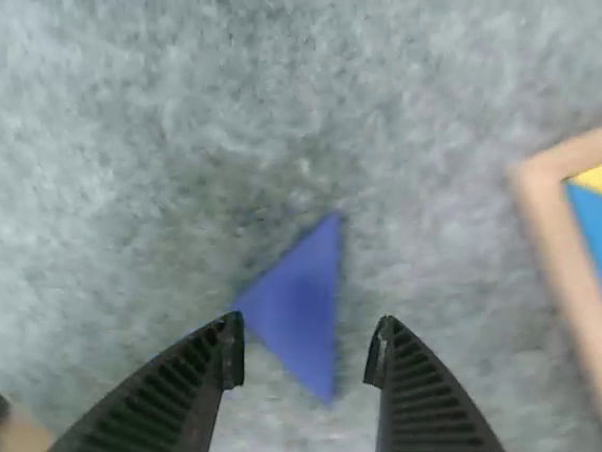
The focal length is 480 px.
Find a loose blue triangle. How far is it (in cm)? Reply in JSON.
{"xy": [299, 300], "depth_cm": 17.0}
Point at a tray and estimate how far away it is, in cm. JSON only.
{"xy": [549, 225], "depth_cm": 16.4}
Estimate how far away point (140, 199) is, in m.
0.18
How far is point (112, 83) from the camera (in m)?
0.17
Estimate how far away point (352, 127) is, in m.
0.17
